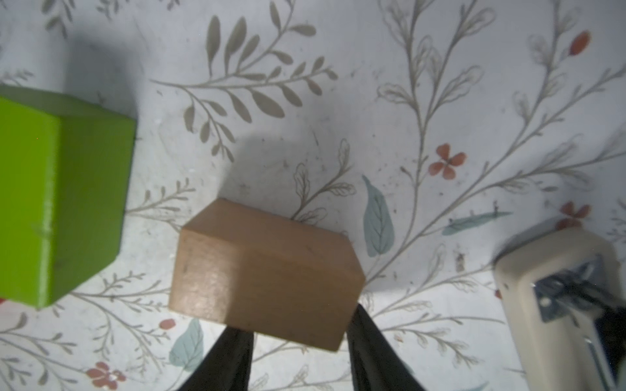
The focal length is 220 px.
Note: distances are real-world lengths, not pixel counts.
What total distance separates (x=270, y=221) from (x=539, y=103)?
0.370 feet

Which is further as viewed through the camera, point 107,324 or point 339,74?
point 107,324

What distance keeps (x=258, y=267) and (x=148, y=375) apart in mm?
110

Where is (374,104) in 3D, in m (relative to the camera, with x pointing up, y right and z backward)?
(0.031, 0.028, -0.085)

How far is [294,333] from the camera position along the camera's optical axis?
7.1 centimetres

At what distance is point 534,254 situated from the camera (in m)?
0.092

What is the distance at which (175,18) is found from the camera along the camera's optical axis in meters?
0.078

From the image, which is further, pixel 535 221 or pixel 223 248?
pixel 535 221

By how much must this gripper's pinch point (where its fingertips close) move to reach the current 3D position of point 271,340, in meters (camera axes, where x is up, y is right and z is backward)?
(-0.019, -0.017, -0.016)

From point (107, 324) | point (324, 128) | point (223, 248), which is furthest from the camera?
point (107, 324)

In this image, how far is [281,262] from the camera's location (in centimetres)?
6.6

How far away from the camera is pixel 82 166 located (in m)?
0.069

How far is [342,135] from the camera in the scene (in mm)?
87

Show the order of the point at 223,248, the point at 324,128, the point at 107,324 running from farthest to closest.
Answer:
the point at 107,324 → the point at 324,128 → the point at 223,248

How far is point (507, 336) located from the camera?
11.1 cm

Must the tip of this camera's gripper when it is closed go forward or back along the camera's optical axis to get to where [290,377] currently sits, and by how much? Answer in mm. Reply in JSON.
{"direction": "forward", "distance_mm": 22}

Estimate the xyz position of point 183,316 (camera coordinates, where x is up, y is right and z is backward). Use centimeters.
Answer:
(-5.7, -5.9, -10.8)

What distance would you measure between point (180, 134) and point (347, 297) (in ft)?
0.273

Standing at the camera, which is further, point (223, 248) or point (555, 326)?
point (555, 326)

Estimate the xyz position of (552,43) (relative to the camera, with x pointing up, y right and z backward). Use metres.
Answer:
(0.050, 0.091, -0.080)

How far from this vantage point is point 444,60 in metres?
0.081

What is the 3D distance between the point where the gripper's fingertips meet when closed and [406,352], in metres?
0.061

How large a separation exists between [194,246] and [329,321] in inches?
1.86

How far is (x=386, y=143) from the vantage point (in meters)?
0.088

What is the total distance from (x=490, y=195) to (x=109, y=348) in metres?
0.195

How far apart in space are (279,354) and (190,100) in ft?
0.391

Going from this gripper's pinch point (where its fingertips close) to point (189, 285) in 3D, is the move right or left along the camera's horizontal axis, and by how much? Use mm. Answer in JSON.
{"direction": "left", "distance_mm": 36}
